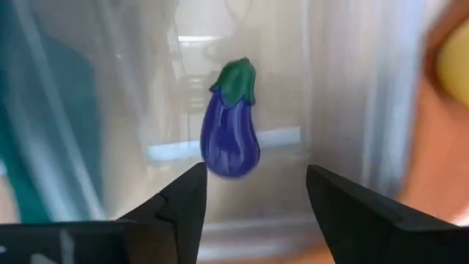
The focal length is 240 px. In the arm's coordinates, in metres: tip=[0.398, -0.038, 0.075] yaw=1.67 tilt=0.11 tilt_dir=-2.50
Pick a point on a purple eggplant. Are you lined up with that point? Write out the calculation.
Purple eggplant: pixel (231, 125)
Going straight down, the gripper lands at: (253, 153)
Error right in the image ≈ -0.013 m
Error up in the image ≈ 0.017 m
Image right, in the arm's axes = (cos(yaw), sin(yaw)) = (cos(1.67), sin(1.67)) = (-0.099, 0.995)
Image up, in the arm's axes = (-sin(yaw), cos(yaw)) = (-0.995, -0.099)
Move = error right × image right + error up × image up = -0.013 × (-0.099, 0.995) + 0.017 × (-0.995, -0.099) = (-0.016, -0.015) m
New position = tip + move = (0.398, -0.038) + (-0.016, -0.015) = (0.382, -0.053) m
Distance to move = √((-0.016)² + (-0.015)²) = 0.022 m
Lined up (within 0.02 m)? 0.022 ≥ 0.02, so no
